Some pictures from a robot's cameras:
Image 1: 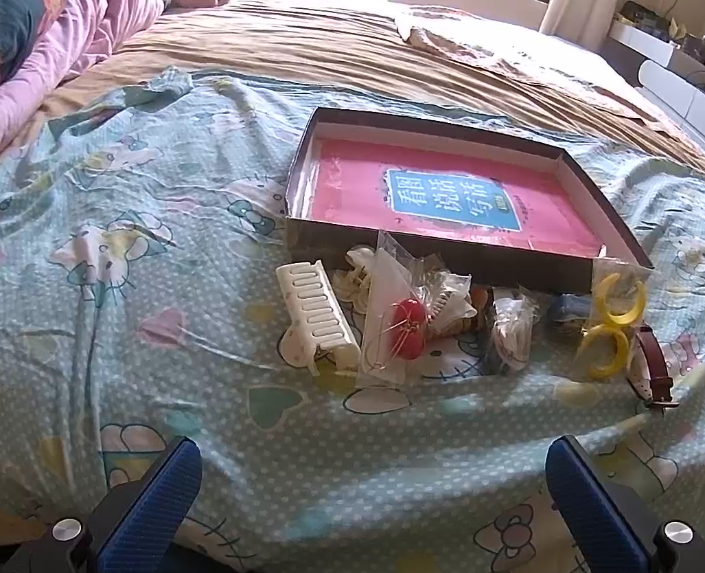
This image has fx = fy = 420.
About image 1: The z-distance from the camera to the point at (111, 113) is 0.49 m.
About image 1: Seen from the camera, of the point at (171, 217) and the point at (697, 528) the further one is the point at (171, 217).
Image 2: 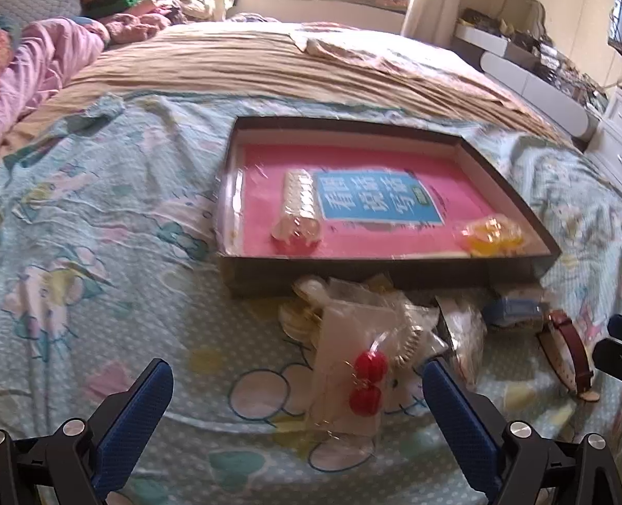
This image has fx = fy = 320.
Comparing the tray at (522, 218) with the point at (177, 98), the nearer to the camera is the tray at (522, 218).
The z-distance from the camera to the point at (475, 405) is 0.08 m.
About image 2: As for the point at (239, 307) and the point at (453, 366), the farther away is the point at (239, 307).
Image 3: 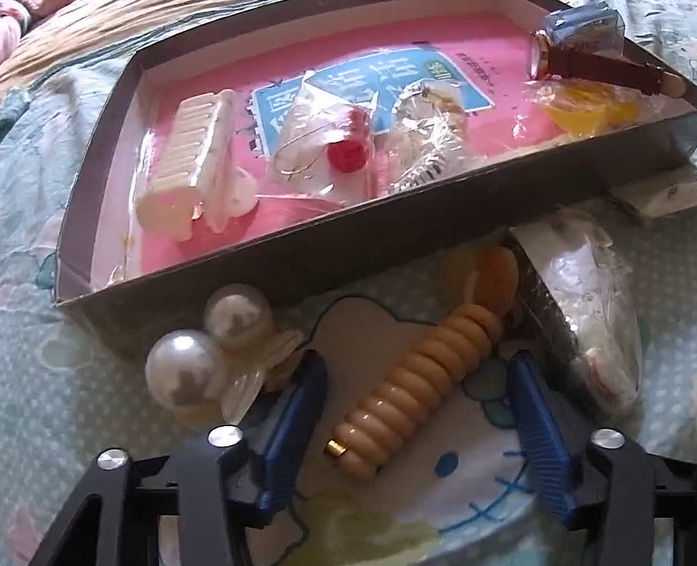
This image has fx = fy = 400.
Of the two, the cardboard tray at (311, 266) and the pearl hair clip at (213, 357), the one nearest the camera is the pearl hair clip.
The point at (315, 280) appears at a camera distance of 0.13 m.
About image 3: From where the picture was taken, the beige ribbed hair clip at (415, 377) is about 0.11 m away.
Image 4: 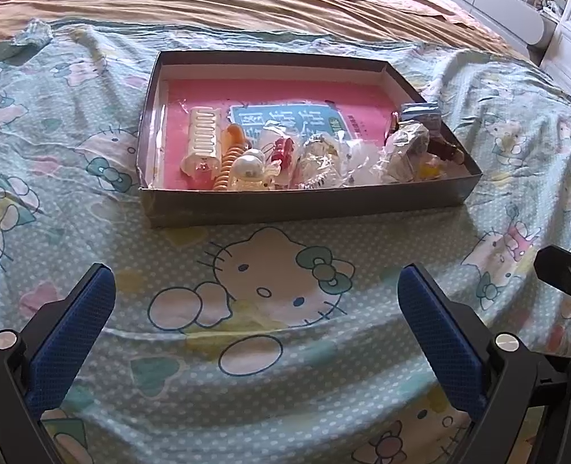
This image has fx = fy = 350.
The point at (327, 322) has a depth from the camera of 0.22 m.
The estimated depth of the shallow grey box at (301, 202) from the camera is 0.25 m.
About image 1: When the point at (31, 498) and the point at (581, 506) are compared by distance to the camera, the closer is the point at (581, 506).
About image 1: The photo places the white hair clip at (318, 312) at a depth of 0.22 m.
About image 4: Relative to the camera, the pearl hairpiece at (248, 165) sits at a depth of 0.24 m.
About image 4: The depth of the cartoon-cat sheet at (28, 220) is 0.22 m.
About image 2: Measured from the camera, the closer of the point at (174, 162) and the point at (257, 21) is the point at (174, 162).
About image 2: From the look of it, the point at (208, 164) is 0.31 m from the camera.
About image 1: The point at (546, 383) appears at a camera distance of 0.23 m.
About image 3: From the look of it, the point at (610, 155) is 0.12 m from the camera.
